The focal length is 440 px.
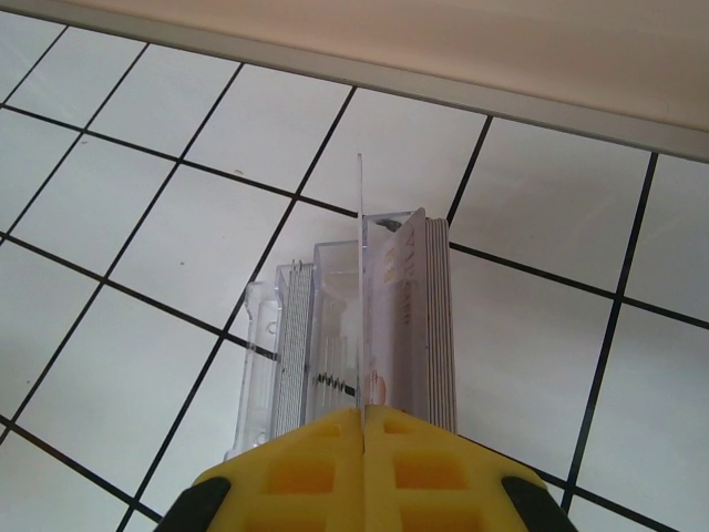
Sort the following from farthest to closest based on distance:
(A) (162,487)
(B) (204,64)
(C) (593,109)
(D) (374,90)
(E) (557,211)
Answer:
(B) (204,64), (D) (374,90), (C) (593,109), (E) (557,211), (A) (162,487)

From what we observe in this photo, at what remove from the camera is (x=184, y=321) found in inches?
10.60

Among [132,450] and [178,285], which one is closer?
[132,450]

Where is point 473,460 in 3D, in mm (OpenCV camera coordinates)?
(18, 29, 67)

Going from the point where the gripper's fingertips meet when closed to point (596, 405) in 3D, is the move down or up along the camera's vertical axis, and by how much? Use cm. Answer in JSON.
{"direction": "down", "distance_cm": 3.2}

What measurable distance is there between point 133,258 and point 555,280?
0.873 ft

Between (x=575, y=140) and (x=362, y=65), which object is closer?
(x=575, y=140)

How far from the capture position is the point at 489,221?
26.1 centimetres

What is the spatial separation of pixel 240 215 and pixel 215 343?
86 millimetres

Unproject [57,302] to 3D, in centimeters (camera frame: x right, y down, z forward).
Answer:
(-20.0, 2.1, 29.1)

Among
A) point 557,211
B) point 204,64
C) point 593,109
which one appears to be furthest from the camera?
point 204,64

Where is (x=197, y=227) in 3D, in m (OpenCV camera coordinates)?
(-0.105, -0.029, 0.295)

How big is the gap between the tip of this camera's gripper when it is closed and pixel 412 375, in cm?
3.8

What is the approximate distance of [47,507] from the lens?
240 mm

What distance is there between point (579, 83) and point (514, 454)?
0.749 feet

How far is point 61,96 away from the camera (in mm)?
371

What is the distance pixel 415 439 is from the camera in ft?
0.245

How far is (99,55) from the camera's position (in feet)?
1.257

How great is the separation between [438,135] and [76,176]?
272 millimetres

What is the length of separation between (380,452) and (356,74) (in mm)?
308

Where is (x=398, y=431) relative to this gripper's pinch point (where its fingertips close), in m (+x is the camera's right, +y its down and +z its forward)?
(0.006, -0.005, -0.014)

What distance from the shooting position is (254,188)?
0.299 m

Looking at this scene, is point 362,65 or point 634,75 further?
point 362,65

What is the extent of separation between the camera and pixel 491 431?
0.218m

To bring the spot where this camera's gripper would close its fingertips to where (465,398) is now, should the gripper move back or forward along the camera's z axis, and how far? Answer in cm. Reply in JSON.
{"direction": "forward", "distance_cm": 13.3}

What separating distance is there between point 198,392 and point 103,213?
158 mm

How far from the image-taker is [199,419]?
0.803 feet
